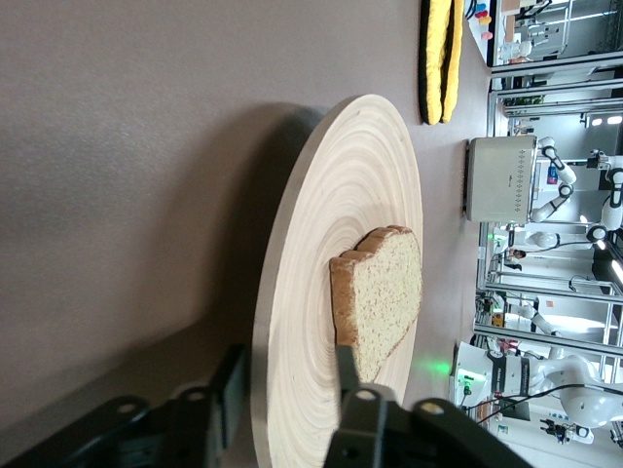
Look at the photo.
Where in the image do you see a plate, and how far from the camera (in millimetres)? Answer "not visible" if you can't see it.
321,292, 268 mm
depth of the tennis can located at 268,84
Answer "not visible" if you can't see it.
not visible
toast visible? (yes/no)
yes
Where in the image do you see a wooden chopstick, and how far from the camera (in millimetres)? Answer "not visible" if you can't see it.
not visible
